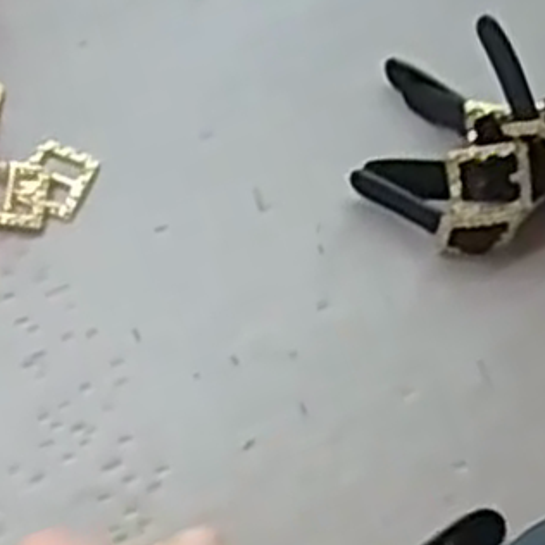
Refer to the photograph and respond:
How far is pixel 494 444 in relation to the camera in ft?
1.046

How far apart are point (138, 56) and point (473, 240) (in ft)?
0.373

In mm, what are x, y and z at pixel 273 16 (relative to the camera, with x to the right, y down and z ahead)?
(0, -78, 376)

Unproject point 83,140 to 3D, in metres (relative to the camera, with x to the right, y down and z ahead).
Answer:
(-0.054, -0.038, 0.351)

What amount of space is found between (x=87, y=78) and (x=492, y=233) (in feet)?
0.412

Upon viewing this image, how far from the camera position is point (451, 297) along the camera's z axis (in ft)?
1.106

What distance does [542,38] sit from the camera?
37.7 cm

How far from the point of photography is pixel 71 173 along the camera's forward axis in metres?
0.345

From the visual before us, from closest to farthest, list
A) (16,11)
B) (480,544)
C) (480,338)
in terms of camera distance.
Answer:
(480,544) → (480,338) → (16,11)

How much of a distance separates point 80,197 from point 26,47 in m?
0.055

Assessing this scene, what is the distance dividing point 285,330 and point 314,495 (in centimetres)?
4.6

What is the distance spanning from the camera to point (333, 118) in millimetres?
359

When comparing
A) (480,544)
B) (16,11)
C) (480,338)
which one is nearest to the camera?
(480,544)

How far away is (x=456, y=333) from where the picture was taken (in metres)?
0.333

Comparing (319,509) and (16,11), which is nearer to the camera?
(319,509)

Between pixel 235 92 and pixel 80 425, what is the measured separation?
111 millimetres

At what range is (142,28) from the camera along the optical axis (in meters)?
0.370

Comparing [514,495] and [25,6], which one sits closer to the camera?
[514,495]

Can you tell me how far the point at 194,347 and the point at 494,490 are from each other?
8.5 centimetres

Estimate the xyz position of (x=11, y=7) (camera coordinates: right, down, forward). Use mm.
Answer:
(-79, -80, 369)

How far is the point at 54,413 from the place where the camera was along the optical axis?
316 mm

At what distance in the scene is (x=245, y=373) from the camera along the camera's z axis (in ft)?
1.065

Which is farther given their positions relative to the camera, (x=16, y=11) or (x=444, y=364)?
(x=16, y=11)
